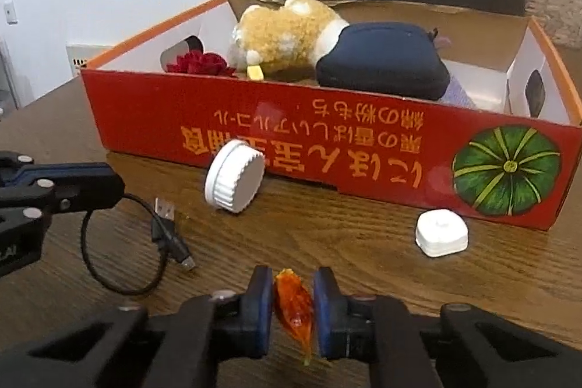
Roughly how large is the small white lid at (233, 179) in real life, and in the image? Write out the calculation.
Real span ~ 3.9 cm
Edges: (219, 207), (250, 146)
Span in pixels = sqrt((250 - 219)**2 + (207 - 146)**2) = 68 px
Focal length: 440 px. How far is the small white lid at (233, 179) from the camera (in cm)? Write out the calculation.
Distance = focal length * real span / span in pixels = 440 * 3.9 / 68 = 25.2 cm
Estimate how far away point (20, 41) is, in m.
1.379
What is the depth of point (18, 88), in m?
1.552
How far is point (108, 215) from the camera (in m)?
0.262
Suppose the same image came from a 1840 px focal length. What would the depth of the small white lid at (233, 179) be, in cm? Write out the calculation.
Distance = focal length * real span / span in pixels = 1840 * 3.9 / 68 = 105.5 cm
